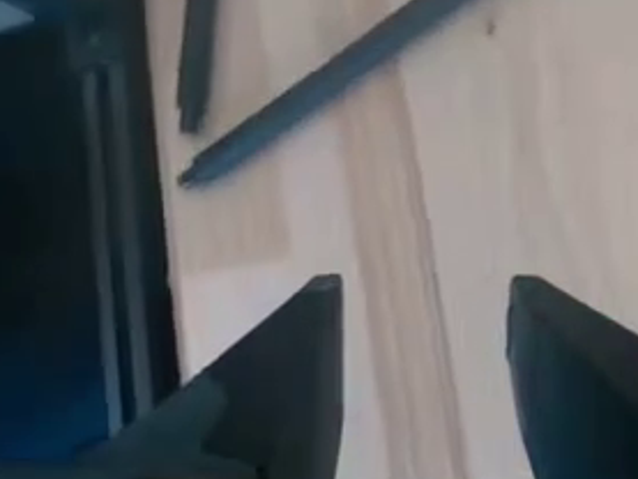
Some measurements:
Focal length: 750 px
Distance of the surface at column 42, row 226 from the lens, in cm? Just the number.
29.5

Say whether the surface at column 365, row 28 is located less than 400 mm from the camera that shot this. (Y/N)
Y.

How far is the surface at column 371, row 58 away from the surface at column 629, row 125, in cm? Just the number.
8.2

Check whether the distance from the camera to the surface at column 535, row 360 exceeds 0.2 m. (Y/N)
N.

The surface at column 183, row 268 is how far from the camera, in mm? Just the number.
261

